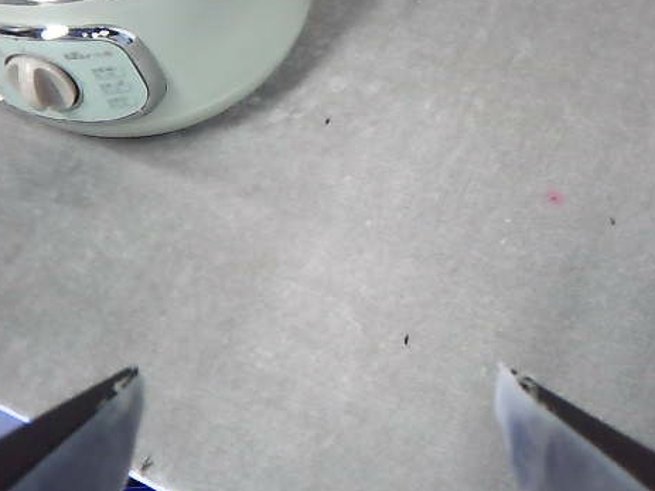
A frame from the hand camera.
<question>What's the 3D distance the point at [338, 55] to the pot @ [207, 24]? Reply in plain English.</question>
<answer>The real-world distance between the point at [338, 55] and the pot @ [207, 24] is approximately 12.7 cm.</answer>
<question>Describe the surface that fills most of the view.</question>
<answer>It is a flat, mottled grey surface that looks like a tabletop or a floor.</answer>
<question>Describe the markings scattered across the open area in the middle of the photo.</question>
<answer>There are a few small dark specks and a small pinkish-red spot.</answer>
<question>Looking at this photo, is the point at [522, 401] or the pot @ [207, 24] farther from where the picture was taken? Reply in plain English.</question>
<answer>Measured from the camera, the farther of the point at [522, 401] and the pot @ [207, 24] is the pot @ [207, 24].</answer>
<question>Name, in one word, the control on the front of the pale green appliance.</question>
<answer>Knob</answer>
<question>Is it more than 30 cm from the camera to the point at [195, 386]?</question>
<answer>Yes.</answer>
<question>How far off is the point at [338, 55] from whoever took this picture? Reply in plain English.</question>
<answer>Judging by eye, the point at [338, 55] is 46.5 cm from the camera.</answer>
